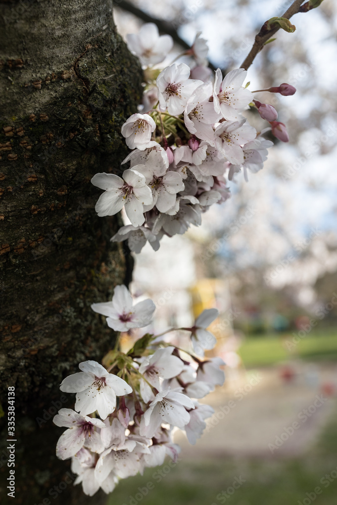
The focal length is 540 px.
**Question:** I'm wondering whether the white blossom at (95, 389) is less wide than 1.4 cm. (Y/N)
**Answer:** N.

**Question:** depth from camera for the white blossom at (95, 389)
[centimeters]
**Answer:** About 26.4 cm.

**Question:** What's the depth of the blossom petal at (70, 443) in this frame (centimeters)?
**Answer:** About 27.1 cm.

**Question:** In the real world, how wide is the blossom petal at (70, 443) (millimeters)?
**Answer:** About 12 mm.

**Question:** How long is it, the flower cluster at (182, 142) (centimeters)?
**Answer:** About 11.2 cm.

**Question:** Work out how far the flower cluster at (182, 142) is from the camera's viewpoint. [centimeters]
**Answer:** About 28.8 cm.

